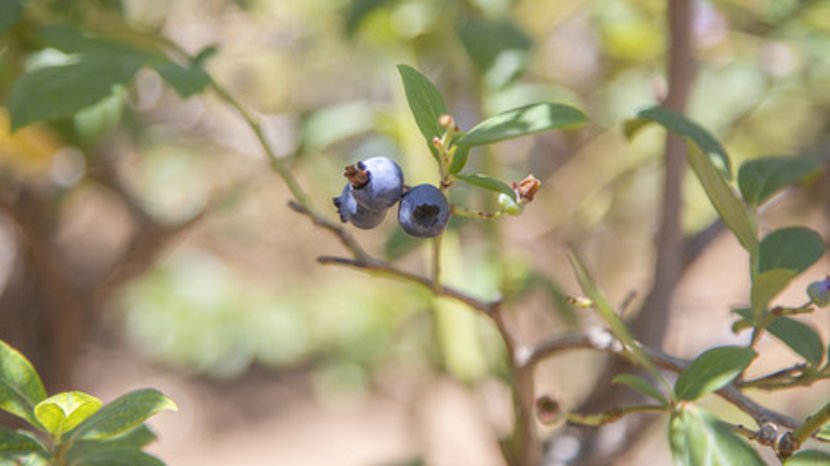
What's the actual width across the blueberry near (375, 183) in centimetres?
1.2
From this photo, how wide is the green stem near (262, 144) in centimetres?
0.3
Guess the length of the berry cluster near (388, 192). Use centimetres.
2.6
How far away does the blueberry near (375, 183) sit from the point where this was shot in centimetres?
35.6
